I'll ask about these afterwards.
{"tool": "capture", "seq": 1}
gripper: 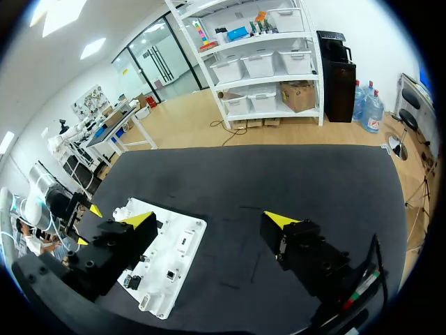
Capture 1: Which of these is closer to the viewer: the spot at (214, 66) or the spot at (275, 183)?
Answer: spot at (275, 183)
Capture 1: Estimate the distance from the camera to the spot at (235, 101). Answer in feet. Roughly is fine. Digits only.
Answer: 5
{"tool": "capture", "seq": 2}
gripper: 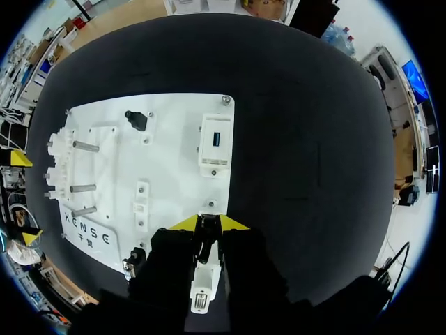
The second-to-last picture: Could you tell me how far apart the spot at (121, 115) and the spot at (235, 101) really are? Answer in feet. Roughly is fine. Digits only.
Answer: 5
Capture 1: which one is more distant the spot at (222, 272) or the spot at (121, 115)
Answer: spot at (121, 115)
